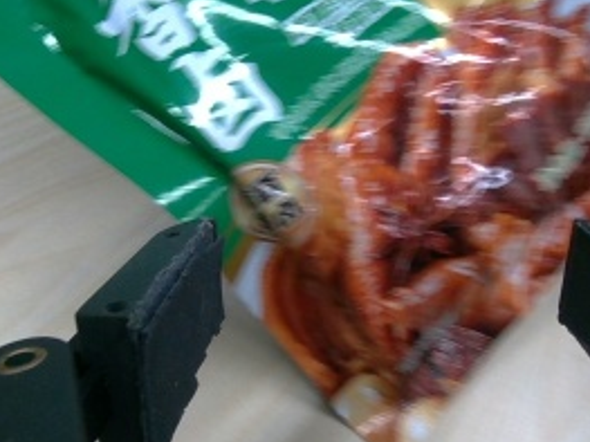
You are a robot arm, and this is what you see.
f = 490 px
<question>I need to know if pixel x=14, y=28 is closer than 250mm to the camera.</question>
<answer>Yes</answer>
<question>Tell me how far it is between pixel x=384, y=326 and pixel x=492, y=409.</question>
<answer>~60mm</answer>
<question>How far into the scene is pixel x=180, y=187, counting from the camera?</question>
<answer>~125mm</answer>
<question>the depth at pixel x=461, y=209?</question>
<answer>~138mm</answer>
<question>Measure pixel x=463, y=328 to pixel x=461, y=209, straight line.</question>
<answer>~36mm</answer>
